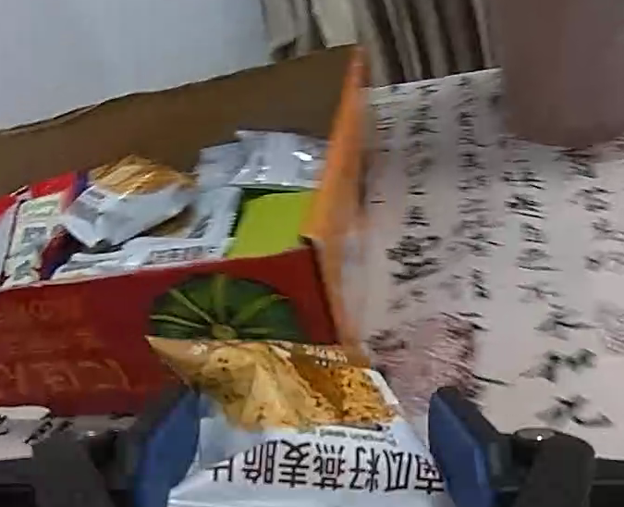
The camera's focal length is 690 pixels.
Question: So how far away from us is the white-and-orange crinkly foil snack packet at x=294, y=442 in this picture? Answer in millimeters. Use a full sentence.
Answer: The range from the camera to the white-and-orange crinkly foil snack packet at x=294, y=442 is 120 mm.

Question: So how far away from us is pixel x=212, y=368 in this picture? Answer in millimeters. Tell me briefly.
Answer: The range from the camera to pixel x=212, y=368 is 134 mm.

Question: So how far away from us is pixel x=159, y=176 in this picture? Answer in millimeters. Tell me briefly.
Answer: The range from the camera to pixel x=159, y=176 is 345 mm.

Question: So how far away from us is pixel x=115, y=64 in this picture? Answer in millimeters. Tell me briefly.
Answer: The range from the camera to pixel x=115, y=64 is 1720 mm.

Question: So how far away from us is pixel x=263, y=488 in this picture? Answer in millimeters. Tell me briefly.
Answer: The range from the camera to pixel x=263, y=488 is 115 mm.

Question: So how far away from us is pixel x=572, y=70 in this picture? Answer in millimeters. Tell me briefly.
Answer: The range from the camera to pixel x=572, y=70 is 335 mm.

